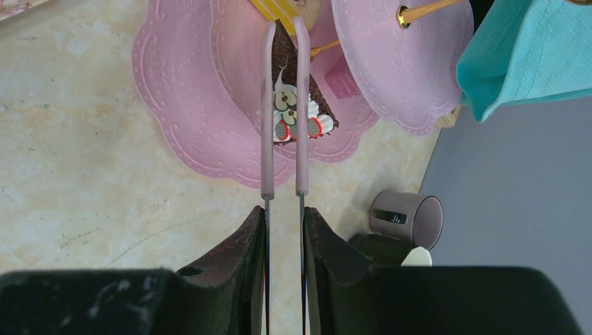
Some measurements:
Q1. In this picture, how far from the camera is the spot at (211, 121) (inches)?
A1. 13.2

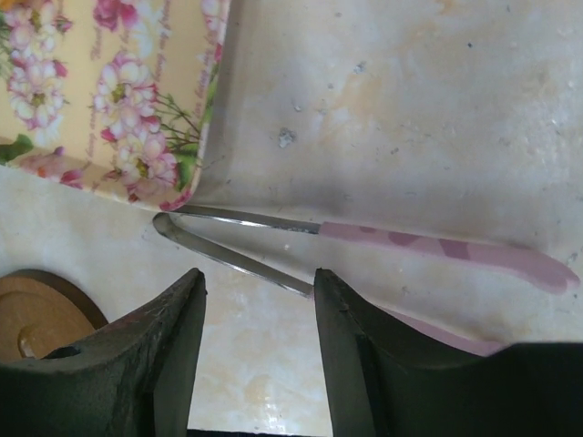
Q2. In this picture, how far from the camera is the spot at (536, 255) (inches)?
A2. 6.6

